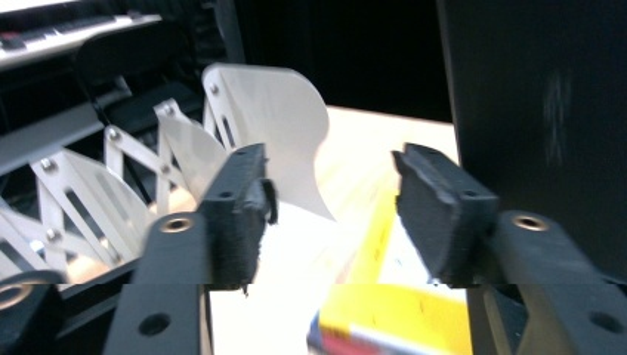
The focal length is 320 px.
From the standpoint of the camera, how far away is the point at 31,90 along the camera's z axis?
1525 mm

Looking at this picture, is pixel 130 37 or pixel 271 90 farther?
pixel 130 37

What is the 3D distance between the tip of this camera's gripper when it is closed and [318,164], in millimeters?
364

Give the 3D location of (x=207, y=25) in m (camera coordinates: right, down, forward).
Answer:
(-0.567, -0.814, 1.712)

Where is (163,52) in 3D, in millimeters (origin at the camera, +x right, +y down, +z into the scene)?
(-628, -524, 1333)

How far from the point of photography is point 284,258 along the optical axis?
0.33m

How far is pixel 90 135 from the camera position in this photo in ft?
5.50

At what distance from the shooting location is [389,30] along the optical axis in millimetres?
1069

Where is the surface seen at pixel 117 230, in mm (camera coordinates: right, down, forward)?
(-179, 48, 291)

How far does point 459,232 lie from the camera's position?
0.245 ft

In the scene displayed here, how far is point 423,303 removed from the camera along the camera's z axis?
206 millimetres

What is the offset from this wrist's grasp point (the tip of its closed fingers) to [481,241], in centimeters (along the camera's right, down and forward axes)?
(3.5, 2.0, -3.3)

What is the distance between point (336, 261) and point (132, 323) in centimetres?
28.6

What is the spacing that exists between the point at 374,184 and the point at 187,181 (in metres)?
0.23

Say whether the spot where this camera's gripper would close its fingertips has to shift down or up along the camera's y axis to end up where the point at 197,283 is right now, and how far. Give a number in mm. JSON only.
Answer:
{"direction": "down", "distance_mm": 24}

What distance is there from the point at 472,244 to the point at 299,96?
0.24m

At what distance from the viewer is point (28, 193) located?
1684 mm

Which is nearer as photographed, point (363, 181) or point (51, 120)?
point (363, 181)

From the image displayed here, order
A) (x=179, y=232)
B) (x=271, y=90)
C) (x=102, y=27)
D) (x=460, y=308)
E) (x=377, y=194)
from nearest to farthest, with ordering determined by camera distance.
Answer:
(x=179, y=232) < (x=460, y=308) < (x=271, y=90) < (x=377, y=194) < (x=102, y=27)

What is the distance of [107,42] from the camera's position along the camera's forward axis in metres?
1.14

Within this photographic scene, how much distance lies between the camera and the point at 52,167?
0.808 ft

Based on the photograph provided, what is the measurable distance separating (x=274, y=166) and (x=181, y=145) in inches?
4.28

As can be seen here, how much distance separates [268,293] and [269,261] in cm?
3.8

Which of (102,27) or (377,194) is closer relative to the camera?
(377,194)

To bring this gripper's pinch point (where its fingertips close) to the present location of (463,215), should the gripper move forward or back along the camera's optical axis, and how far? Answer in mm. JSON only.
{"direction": "back", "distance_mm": 35}

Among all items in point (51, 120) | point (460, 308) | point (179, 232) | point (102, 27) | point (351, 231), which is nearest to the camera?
point (179, 232)

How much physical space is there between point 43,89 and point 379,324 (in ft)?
6.53
